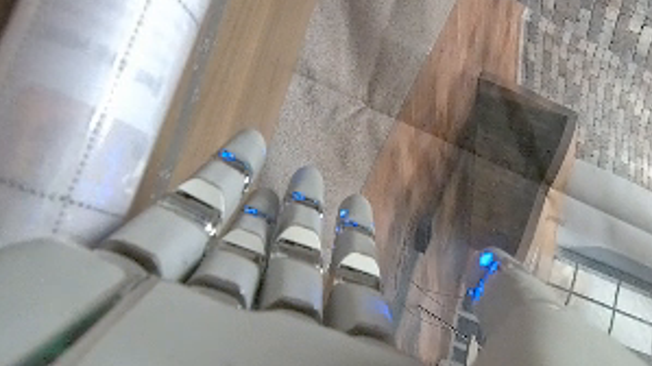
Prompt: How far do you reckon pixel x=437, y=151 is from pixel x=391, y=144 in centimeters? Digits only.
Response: 5.3

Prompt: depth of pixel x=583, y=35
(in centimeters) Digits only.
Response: 54.0

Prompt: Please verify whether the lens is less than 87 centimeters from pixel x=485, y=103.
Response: Yes

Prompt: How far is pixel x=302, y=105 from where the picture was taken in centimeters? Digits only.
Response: 55.0

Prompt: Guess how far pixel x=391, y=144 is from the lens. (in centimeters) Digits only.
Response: 54.6

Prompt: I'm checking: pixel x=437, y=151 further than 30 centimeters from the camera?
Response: Yes

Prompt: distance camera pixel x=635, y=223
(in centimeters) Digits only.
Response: 52.7

